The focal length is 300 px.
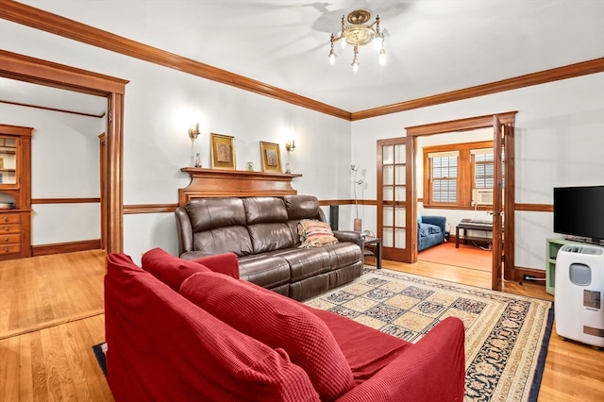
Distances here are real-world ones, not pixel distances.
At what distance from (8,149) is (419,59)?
6.76 m

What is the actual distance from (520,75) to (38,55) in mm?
5251

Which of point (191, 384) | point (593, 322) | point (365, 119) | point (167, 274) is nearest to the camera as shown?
point (191, 384)

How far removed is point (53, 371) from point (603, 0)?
4.86 metres

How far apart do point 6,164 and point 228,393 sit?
6.87 meters

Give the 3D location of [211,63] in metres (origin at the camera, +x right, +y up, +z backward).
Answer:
(-1.06, 1.62, -3.50)

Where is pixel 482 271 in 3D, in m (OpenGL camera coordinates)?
(2.71, -1.06, -4.47)

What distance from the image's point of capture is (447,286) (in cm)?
372

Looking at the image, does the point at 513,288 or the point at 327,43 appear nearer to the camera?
the point at 327,43

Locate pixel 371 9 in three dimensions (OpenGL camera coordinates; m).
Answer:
(0.57, 1.56, -2.43)

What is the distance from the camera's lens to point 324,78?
13.0 feet

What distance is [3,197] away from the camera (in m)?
5.25

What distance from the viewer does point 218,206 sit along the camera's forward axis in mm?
3381

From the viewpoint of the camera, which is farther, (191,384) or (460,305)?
(460,305)

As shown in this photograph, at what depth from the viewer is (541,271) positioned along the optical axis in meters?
3.83

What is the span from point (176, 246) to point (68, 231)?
373 centimetres

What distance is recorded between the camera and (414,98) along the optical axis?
15.8 ft

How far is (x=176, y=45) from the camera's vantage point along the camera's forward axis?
3.05 metres

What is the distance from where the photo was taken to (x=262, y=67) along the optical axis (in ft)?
11.8

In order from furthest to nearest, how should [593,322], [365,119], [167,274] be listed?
[365,119]
[593,322]
[167,274]

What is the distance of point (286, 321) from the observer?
2.62 feet

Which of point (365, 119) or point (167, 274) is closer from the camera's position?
point (167, 274)

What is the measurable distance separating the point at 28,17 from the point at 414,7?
3144mm
